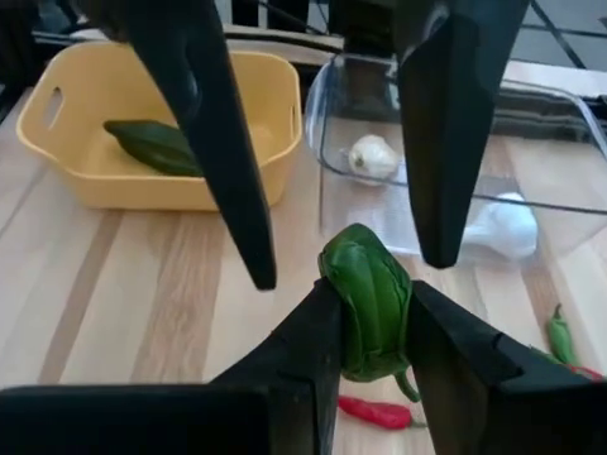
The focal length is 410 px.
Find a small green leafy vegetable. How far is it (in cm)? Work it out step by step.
Location: (361, 269)
Edge pixels: (354, 224), (387, 375)
Span in pixels = √((387 - 354)² + (375 - 224)²) = 155 px
Real span ≈ 3.9 cm
Depth = focal length · real span / span in pixels = 410 · 3.9 / 155 = 10.3 cm
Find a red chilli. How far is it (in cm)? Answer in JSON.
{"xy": [388, 416], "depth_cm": 27.0}
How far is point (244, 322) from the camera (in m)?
0.307
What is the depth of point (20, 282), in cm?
30.1
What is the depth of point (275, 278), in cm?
9.0
